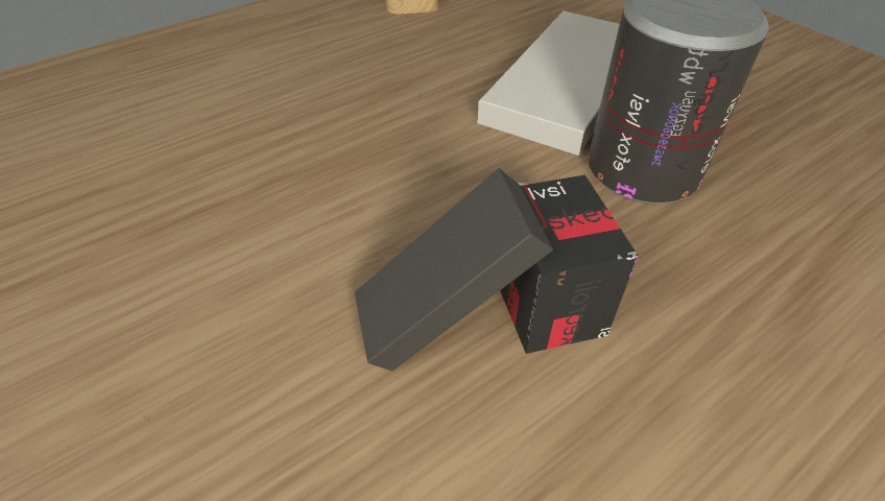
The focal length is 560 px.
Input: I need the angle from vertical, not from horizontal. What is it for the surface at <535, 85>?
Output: 90 degrees
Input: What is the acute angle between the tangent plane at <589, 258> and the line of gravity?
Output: 90 degrees
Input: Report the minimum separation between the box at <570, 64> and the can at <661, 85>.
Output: 0.2 inches
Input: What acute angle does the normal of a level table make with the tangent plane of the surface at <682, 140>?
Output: 0 degrees
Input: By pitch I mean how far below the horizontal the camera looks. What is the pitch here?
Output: 47 degrees
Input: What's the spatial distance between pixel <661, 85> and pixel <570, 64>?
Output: 5.9 inches
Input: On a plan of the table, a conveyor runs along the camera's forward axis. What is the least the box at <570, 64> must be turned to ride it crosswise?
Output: 61 degrees
